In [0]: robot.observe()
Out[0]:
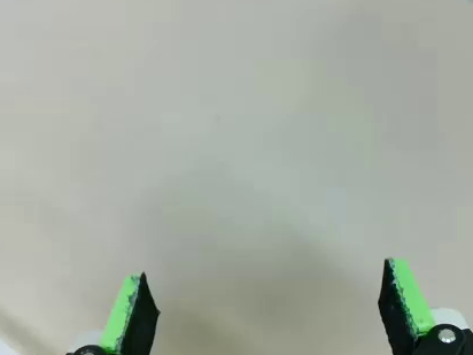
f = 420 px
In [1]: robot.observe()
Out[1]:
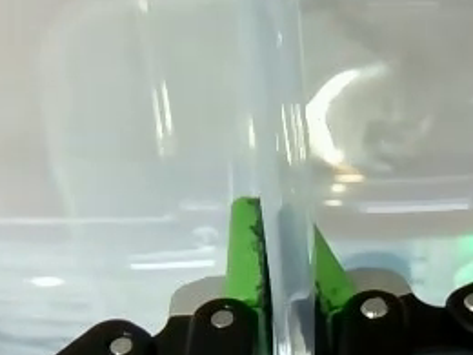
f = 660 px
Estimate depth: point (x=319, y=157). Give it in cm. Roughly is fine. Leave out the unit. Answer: 40
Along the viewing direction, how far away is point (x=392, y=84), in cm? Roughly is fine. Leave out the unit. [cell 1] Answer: 37
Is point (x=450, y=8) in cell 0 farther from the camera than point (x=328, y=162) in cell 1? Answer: Nope.
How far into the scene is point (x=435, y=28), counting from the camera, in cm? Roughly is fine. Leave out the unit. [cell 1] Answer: 35
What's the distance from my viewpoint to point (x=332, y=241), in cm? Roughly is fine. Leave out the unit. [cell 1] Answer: 44
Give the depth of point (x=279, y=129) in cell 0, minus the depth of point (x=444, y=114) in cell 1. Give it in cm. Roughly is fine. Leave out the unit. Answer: -13
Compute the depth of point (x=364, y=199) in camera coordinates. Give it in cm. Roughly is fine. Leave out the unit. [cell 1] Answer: 42
